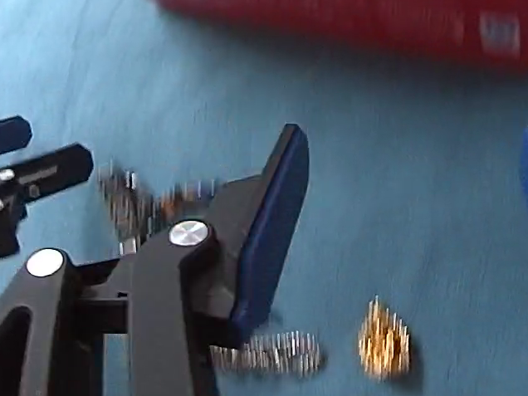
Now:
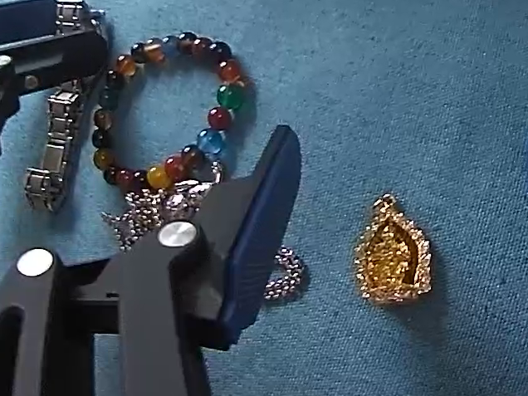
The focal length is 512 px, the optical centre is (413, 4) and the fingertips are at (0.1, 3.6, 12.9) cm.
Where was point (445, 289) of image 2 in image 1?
[422, 363]
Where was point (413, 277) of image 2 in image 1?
[400, 356]
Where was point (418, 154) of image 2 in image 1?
[397, 272]
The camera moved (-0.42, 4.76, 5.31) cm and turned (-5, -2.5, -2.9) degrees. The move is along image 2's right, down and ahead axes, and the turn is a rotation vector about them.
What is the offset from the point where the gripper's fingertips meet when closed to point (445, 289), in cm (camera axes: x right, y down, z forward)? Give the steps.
Same point in image 1: (422, 363)
Lens distortion: too large to triangulate
Estimated depth: about 11.2 cm
Right of the camera: about 0.8 cm
Down from the camera: about 7.0 cm
From the fingertips = (right, down, depth) - fingertips = (0.8, 7.0, 11.2) - (0.1, 3.6, 12.9) = (0.7, 3.4, -1.7) cm
If I closed now, would that point be between the fingertips? no
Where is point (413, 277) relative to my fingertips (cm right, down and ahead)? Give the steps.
Same point in image 1: (400, 356)
Lens distortion: too large to triangulate
Estimated depth: about 11.2 cm
Right of the camera: about 0.0 cm
Down from the camera: about 6.7 cm
From the fingertips = (right, down, depth) - fingertips = (0.0, 6.7, 11.2) - (0.1, 3.6, 12.9) = (-0.1, 3.1, -1.7) cm
If I closed now, would that point be between the fingertips? no
